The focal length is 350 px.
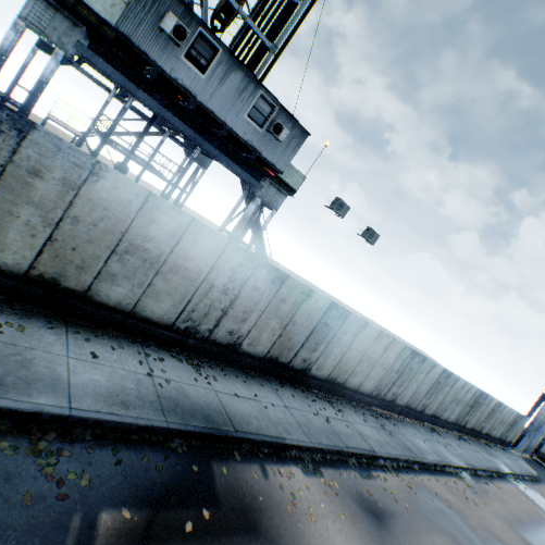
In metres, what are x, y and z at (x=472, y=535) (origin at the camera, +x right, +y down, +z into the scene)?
(6.53, 8.56, 11.97)

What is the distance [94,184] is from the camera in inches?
278

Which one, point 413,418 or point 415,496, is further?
point 413,418

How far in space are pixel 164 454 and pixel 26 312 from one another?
404cm

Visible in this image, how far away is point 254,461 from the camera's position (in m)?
8.05

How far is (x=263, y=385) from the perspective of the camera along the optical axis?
11.5 metres

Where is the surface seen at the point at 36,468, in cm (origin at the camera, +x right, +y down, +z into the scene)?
(-322, 265, 487)

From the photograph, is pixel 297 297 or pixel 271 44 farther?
pixel 271 44

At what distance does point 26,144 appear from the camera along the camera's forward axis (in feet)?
20.4

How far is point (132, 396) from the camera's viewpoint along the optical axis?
7.03 meters

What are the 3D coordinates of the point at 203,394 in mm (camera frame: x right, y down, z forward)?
(-1696, 2987, 8769)

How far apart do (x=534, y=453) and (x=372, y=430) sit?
129 ft

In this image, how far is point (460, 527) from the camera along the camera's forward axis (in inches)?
472

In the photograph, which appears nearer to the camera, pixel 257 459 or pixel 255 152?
pixel 257 459

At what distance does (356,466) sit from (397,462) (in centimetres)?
334

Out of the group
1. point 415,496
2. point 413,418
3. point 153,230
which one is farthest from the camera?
point 413,418

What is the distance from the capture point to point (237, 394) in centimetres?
986

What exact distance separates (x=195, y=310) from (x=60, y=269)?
348 centimetres

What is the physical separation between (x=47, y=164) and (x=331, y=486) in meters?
9.81

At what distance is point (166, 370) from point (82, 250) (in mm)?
3452

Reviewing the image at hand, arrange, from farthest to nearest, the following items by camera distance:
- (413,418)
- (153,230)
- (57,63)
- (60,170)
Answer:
1. (413,418)
2. (57,63)
3. (153,230)
4. (60,170)

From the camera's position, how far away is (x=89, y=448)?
18.6 ft

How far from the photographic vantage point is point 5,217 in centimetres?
657
